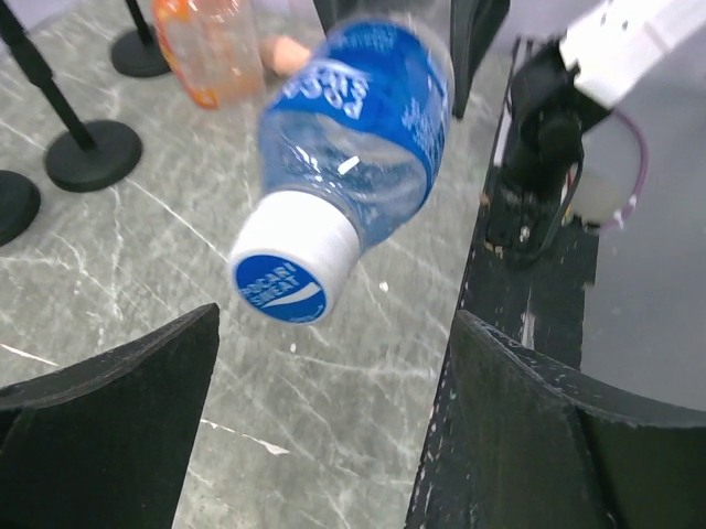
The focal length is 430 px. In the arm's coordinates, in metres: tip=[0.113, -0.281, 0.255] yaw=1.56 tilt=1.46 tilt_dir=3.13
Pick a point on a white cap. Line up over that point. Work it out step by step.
White cap: at (295, 254)
Spot straight below the gripper: (334, 318)
Offset right in the image ~ -0.007 m
Offset up in the image ~ -0.008 m (measured in the arm's xy plane; from this camera angle, the point appears above the landing spot)
Image right, in the arm's axes = (cos(yaw), sin(yaw)) = (cos(1.56), sin(1.56)) = (0.011, 1.000)
Image up, in the arm's axes = (-sin(yaw), cos(yaw)) = (-1.000, 0.011)
Move = offset right * image right + offset up * image up = -0.007 * (0.011, 1.000) + (-0.008) * (-1.000, 0.011) = (0.008, -0.007) m
Goal = tip + move = (0.113, -0.281) + (0.008, -0.007) = (0.121, -0.288) m
Distance to move = sqrt(0.008**2 + (-0.007)**2) = 0.011 m
Lined up already (within 0.02 m)? 0.011 < 0.02, so yes
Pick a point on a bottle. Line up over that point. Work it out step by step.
Bottle: at (351, 132)
Spot straight below the gripper: (334, 318)
Offset right in the image ~ 0.006 m
Offset up in the image ~ 0.032 m
Image right, in the arm's axes = (cos(yaw), sin(yaw)) = (cos(1.56), sin(1.56)) = (0.011, 1.000)
Image up, in the arm's axes = (-sin(yaw), cos(yaw)) = (-1.000, 0.011)
Move = offset right * image right + offset up * image up = 0.006 * (0.011, 1.000) + 0.032 * (-1.000, 0.011) = (-0.032, 0.006) m
Goal = tip + move = (0.113, -0.281) + (-0.032, 0.006) = (0.081, -0.275) m
Distance to move = sqrt((-0.032)**2 + 0.006**2) = 0.033 m
Lined up already (within 0.02 m)? 0.033 >= 0.02, so no
